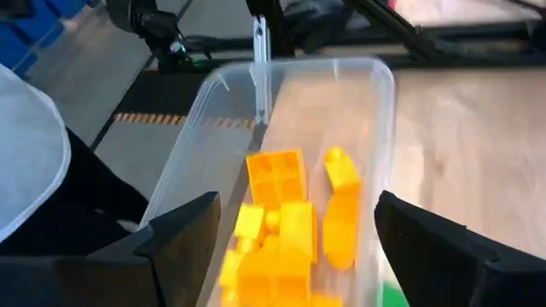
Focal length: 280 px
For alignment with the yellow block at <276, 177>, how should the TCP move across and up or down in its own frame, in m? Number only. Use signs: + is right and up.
[-0.007, -0.087]
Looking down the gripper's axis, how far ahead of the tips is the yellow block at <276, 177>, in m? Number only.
0.205
